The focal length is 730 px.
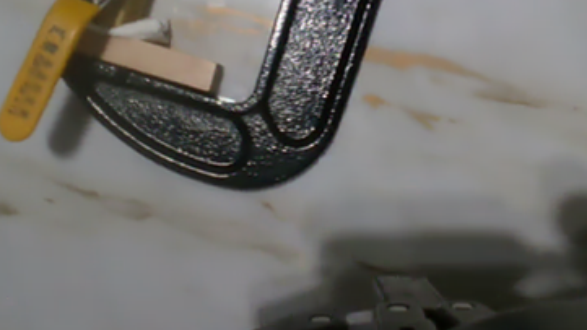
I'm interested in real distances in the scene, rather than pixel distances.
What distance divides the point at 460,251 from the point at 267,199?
0.332ft

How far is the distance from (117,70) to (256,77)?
0.069 metres

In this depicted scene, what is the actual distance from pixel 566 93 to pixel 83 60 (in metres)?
0.238

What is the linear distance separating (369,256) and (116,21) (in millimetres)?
171

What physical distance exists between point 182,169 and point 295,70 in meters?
0.074

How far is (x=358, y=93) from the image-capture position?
37.0 centimetres

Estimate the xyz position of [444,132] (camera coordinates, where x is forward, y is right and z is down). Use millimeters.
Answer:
(371, 76, -16)

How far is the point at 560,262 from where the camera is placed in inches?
14.79

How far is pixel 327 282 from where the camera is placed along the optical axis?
14.94 inches

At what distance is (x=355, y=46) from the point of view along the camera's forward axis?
357 millimetres

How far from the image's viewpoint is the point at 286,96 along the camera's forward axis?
0.359 m

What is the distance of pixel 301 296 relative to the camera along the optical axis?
0.380m

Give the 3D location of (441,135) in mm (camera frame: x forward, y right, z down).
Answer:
(371, 74, -15)

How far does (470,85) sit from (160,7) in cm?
16.2

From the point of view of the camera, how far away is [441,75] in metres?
0.369

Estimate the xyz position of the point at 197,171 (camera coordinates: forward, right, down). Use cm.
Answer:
(36.4, -4.8, 0.3)

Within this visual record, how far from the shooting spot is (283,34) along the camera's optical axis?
355mm

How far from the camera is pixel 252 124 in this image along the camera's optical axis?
1.180 ft
